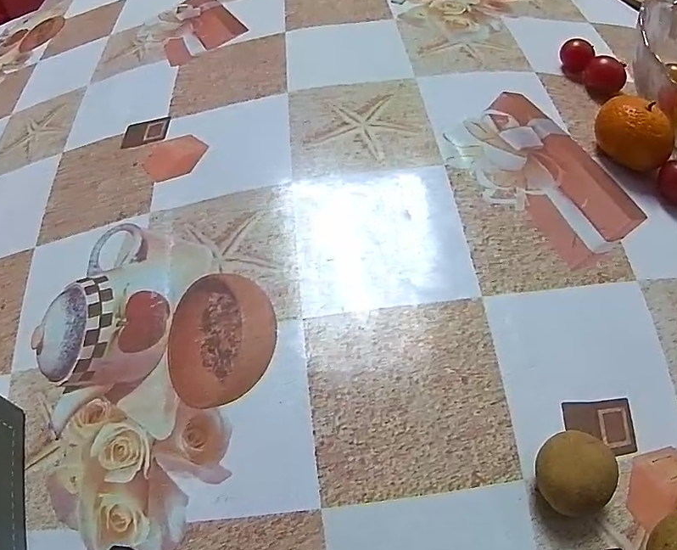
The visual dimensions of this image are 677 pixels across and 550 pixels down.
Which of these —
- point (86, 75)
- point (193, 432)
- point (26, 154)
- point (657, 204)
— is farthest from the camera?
point (86, 75)

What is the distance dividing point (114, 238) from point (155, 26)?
7.80 inches

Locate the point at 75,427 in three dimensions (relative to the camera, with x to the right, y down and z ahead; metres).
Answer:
(-0.099, 0.051, 0.171)

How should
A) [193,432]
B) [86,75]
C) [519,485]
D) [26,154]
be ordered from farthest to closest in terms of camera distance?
1. [86,75]
2. [26,154]
3. [193,432]
4. [519,485]

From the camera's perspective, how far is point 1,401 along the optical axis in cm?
16.0

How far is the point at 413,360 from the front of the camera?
171 millimetres

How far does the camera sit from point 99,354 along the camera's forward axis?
7.34 inches

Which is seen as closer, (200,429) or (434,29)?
(200,429)

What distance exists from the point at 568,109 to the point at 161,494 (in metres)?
0.246

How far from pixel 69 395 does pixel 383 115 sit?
181mm

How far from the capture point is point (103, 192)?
0.775ft

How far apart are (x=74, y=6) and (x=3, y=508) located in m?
0.424

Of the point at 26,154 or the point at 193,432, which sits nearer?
the point at 193,432

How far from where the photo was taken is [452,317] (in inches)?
7.02

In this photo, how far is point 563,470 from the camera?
0.129 m

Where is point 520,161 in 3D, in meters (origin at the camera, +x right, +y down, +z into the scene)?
(0.077, -0.052, 0.217)

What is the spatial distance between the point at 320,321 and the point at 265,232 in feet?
0.154

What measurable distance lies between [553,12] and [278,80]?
7.26 inches

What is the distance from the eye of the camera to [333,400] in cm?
16.6

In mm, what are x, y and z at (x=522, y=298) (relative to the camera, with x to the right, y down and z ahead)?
(65, 7, 180)

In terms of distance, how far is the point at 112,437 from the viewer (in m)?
0.167

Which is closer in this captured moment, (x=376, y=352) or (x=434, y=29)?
(x=376, y=352)

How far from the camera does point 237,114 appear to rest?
9.96 inches
